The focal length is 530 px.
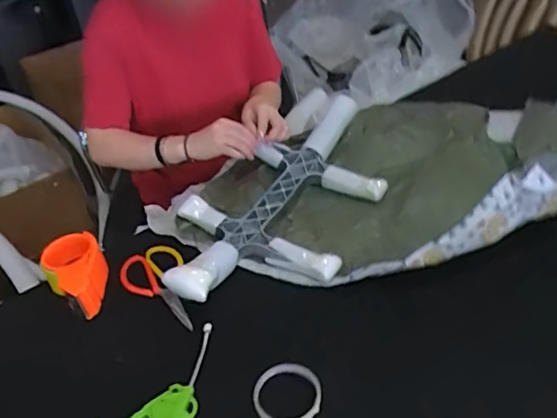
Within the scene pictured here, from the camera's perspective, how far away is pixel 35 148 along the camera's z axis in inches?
73.25

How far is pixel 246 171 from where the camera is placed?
39.88 inches

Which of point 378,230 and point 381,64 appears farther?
point 381,64

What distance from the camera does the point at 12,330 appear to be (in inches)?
32.79

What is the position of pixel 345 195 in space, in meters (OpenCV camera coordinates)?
(0.121, -0.025, 0.969)

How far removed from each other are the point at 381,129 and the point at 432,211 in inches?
10.76

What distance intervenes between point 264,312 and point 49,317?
12.92 inches

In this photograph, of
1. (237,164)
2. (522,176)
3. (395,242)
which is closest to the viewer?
(522,176)

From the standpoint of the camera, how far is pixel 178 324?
0.78m

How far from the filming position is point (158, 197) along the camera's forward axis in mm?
1214

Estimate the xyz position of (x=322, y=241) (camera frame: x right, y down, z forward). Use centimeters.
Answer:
(7.2, 5.2, 86.7)

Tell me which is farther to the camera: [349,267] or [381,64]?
[381,64]

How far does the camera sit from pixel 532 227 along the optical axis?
86.4 centimetres

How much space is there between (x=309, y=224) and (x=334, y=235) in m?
0.06

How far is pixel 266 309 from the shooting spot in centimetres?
78.8

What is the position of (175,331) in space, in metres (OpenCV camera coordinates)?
(-0.152, 0.180, 0.784)

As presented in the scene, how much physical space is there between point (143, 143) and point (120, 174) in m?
0.54

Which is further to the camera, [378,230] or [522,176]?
[378,230]

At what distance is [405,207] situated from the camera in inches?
36.39

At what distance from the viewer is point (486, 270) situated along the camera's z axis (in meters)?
0.82

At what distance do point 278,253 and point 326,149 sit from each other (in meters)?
0.31

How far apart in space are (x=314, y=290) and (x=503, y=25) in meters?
1.96

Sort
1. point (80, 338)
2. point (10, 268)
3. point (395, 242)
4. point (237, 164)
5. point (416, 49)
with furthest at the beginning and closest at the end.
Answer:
1. point (416, 49)
2. point (10, 268)
3. point (237, 164)
4. point (395, 242)
5. point (80, 338)
